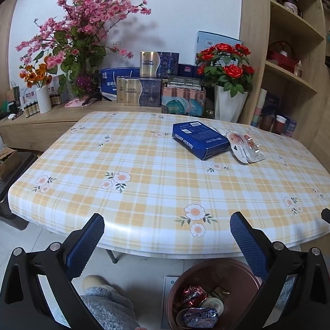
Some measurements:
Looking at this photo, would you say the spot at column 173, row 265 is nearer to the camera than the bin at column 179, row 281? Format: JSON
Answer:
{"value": false}
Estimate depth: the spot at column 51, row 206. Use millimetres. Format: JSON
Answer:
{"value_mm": 250}
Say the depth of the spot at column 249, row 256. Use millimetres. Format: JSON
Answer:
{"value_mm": 73}
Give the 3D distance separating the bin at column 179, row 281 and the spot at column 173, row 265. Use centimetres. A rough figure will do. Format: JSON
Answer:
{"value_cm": 37}
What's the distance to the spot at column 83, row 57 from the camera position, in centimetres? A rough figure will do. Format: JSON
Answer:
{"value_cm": 71}
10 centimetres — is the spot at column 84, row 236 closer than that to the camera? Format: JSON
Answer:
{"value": true}
